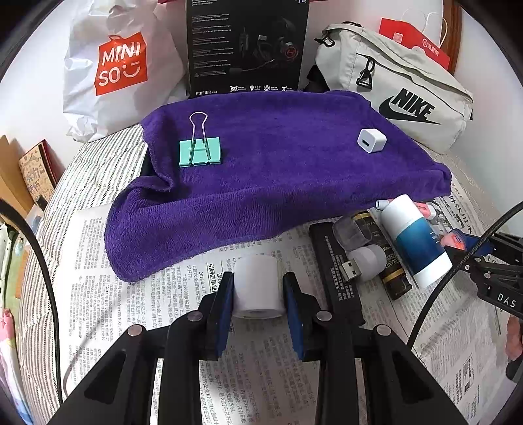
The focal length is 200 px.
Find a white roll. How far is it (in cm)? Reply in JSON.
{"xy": [258, 296], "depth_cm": 9.7}
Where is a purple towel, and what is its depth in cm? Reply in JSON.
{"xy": [293, 165], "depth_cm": 19.0}
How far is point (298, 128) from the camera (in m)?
0.240
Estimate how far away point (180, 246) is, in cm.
12.4
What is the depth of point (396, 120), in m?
0.275
